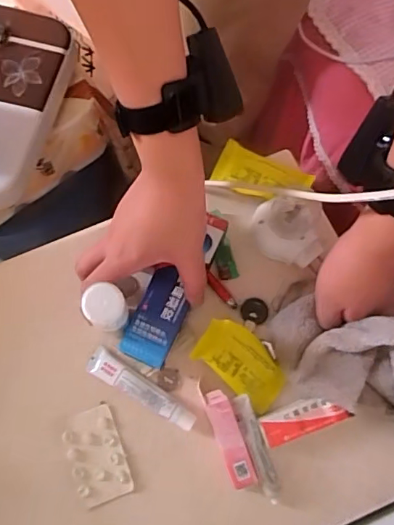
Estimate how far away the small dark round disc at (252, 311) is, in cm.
49.4
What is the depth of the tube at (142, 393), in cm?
46.8
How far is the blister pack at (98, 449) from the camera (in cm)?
46.0
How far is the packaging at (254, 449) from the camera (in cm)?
44.6
